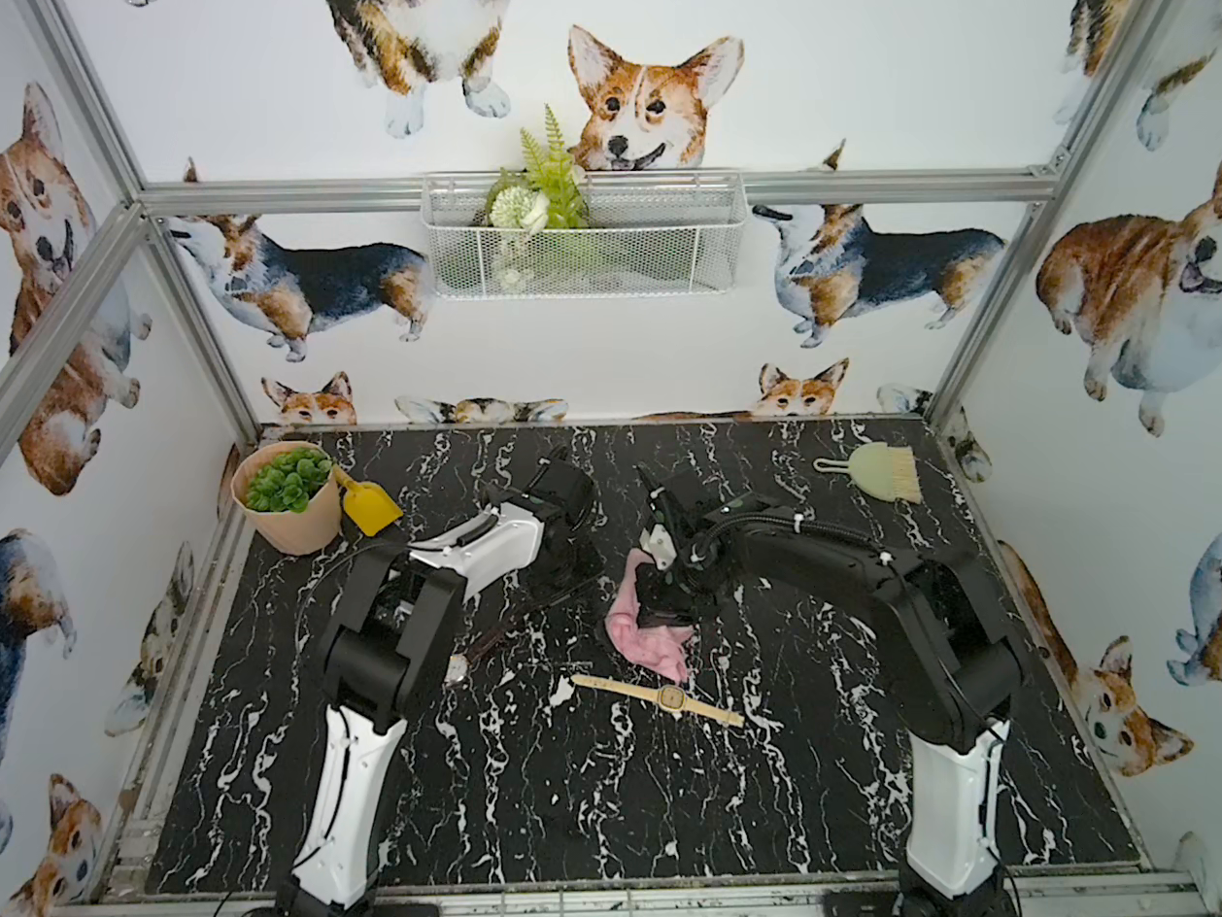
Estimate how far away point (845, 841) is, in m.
0.823
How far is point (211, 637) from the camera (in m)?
1.009
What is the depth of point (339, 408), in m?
1.253
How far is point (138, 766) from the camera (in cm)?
92.8
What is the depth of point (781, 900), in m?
0.787
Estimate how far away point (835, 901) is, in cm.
78.4
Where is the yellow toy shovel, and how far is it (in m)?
(372, 511), 1.118 m
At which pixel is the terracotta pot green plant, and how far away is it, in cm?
(290, 492), 96.6 cm
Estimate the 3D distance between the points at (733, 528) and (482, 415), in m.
0.668
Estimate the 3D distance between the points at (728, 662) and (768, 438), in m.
0.432
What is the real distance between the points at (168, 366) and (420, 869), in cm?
79.8
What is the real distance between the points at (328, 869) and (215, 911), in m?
0.173
